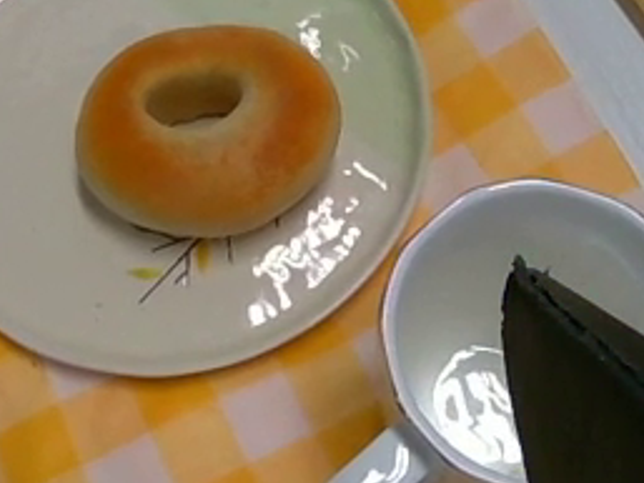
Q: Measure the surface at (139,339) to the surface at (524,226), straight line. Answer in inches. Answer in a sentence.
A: The distance is about 6.1 inches.
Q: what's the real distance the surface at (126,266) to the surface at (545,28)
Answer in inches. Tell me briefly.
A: Best guess: 7.9 inches.
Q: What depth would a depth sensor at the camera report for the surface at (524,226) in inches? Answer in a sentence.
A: Its depth is about 10.7 inches.
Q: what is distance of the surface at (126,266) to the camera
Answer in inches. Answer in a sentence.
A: That's 14.5 inches.
